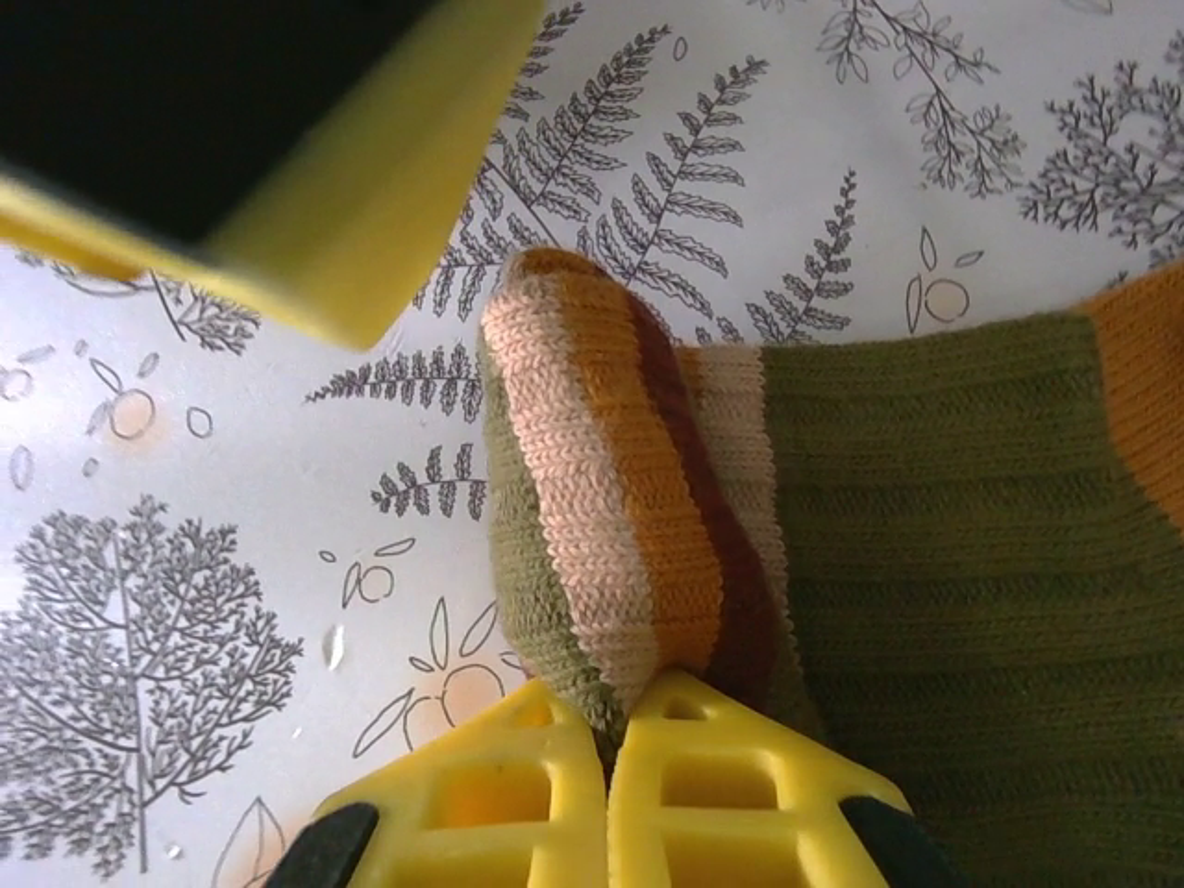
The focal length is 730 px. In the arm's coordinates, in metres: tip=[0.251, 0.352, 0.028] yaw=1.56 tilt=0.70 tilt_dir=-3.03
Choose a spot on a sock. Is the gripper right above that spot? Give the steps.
Sock: at (964, 498)
Spot straight below the gripper: (617, 706)
Offset right in the image: about 0.054 m
Offset up in the image: about 0.030 m
Image right, in the arm's axes = (cos(yaw), sin(yaw)) = (cos(1.56), sin(1.56)) = (0.011, 1.000)
Image up, in the arm's axes = (-sin(yaw), cos(yaw)) = (-1.000, 0.011)
Move = offset right * image right + offset up * image up = 0.054 * (0.011, 1.000) + 0.030 * (-1.000, 0.011) = (-0.029, 0.054) m
Goal = tip + move = (0.251, 0.352) + (-0.029, 0.054) = (0.222, 0.406) m
Distance to move = sqrt((-0.029)^2 + 0.054^2) = 0.061 m
Lined up (within 0.02 m)? 0.061 >= 0.02, so no
